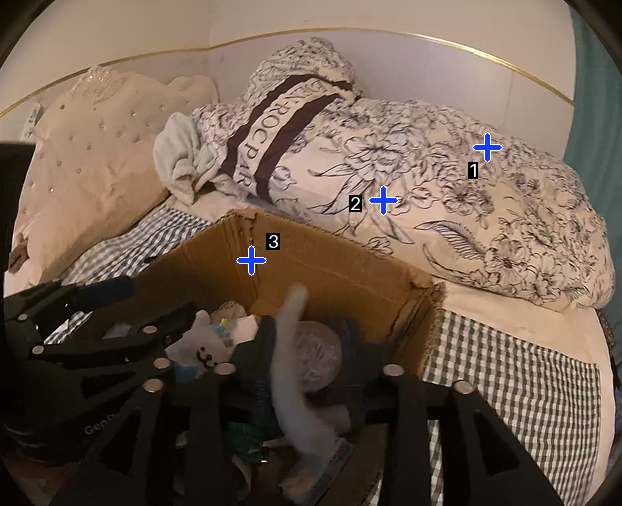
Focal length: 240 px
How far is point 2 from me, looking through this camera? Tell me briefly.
Roughly 378 mm.
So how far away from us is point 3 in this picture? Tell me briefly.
Roughly 301 mm.
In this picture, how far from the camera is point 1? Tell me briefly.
Around 441 mm.
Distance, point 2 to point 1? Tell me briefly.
~368 mm
